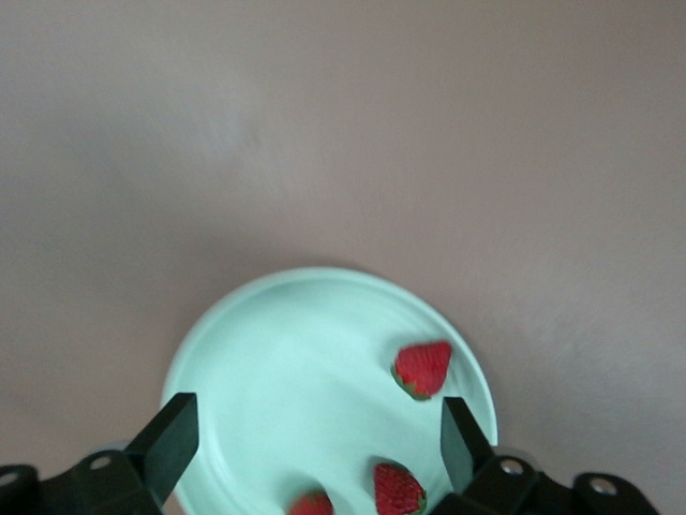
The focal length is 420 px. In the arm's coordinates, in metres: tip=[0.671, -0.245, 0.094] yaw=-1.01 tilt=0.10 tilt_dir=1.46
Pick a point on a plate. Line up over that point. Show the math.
Plate: at (268, 365)
Going straight down, the gripper lands at: (342, 357)
Error right in the picture ≈ -0.047 m
Error up in the picture ≈ -0.006 m
Picture right, in the arm's axes = (cos(yaw), sin(yaw)) = (cos(-1.01), sin(-1.01)) = (0.532, -0.847)
Picture up, in the arm's axes = (-sin(yaw), cos(yaw)) = (0.847, 0.532)
Move = error right × picture right + error up × picture up = -0.047 × (0.532, -0.847) + (-0.006) × (0.847, 0.532) = (-0.030, 0.037) m
New position = tip + move = (0.671, -0.245) + (-0.030, 0.037) = (0.641, -0.208) m
Distance to move = √((-0.030)² + 0.037²) = 0.048 m
Lined up before the move (within 0.02 m)? 0.048 ≥ 0.02, so no
